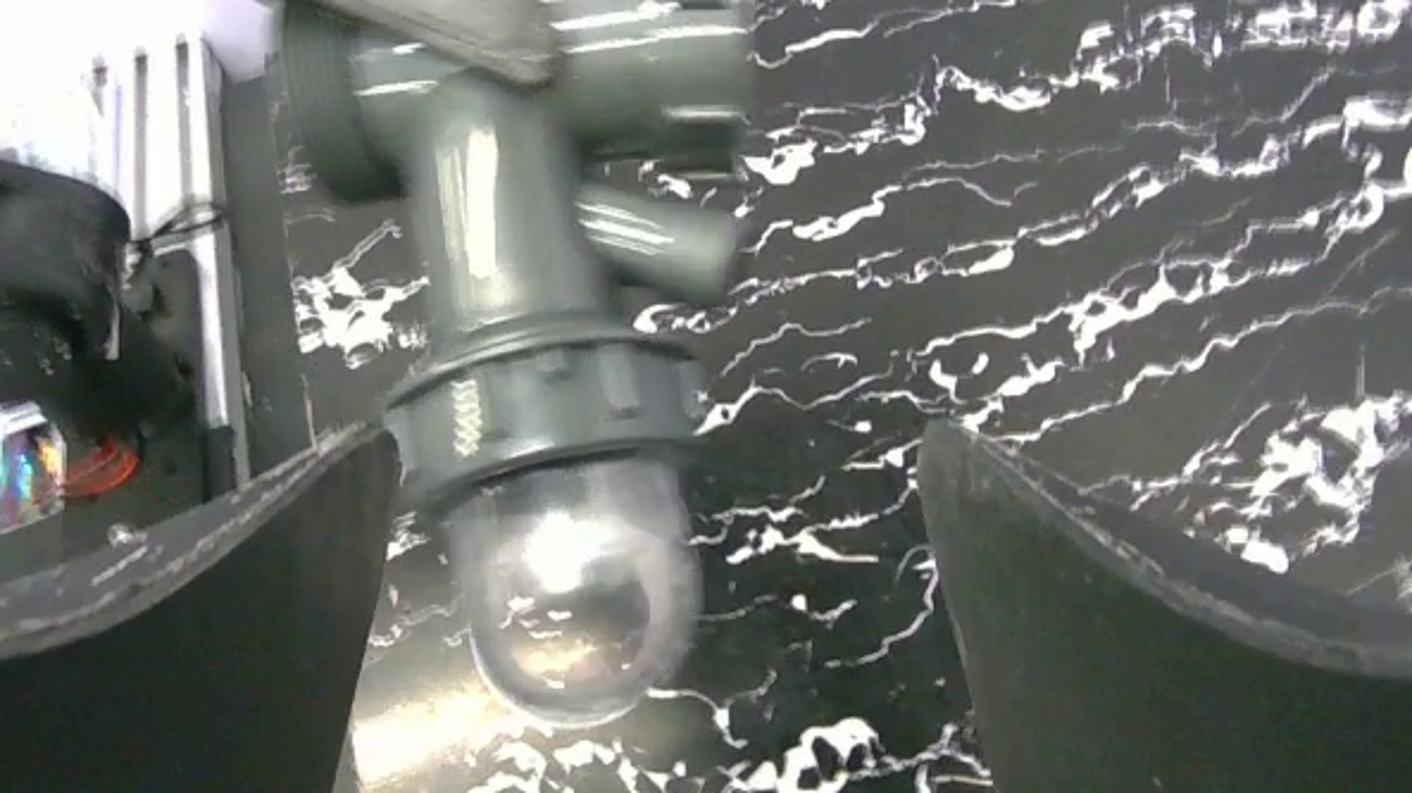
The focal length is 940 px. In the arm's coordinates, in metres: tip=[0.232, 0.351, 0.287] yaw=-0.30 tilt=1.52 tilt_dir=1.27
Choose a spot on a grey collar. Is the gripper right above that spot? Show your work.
Grey collar: at (544, 413)
Where the gripper would land: (665, 524)
Error right in the image: about -0.021 m
Error up in the image: about 0.016 m
Image right, in the arm's axes = (cos(yaw), sin(yaw)) = (cos(-0.30), sin(-0.30)) = (0.955, -0.296)
Image up, in the arm's axes = (-sin(yaw), cos(yaw)) = (0.296, 0.955)
Move = error right * image right + error up * image up = -0.021 * (0.955, -0.296) + 0.016 * (0.296, 0.955) = (-0.015, 0.021) m
Goal = tip + move = (0.232, 0.351) + (-0.015, 0.021) = (0.217, 0.372) m
Distance to move = sqrt((-0.015)^2 + 0.021^2) = 0.026 m
Lined up (within 0.02 m)? 0.026 >= 0.02, so no
